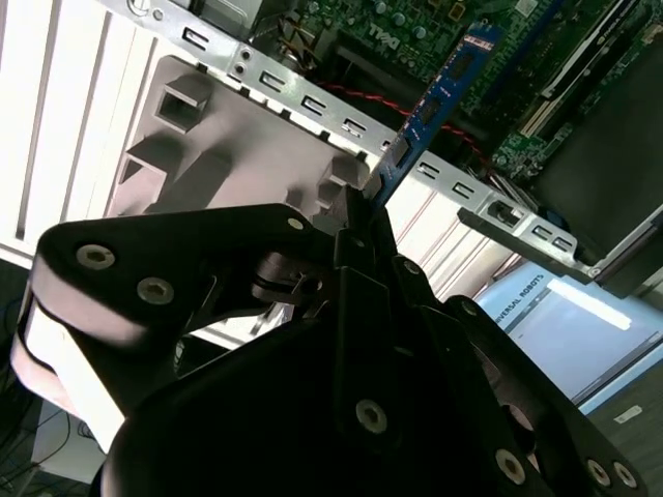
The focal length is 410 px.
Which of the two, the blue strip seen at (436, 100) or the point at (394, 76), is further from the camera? The point at (394, 76)
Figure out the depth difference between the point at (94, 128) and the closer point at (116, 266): 0.299 m
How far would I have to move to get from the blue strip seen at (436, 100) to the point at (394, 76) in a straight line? 0.068 m
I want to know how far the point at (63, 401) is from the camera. 0.086 m
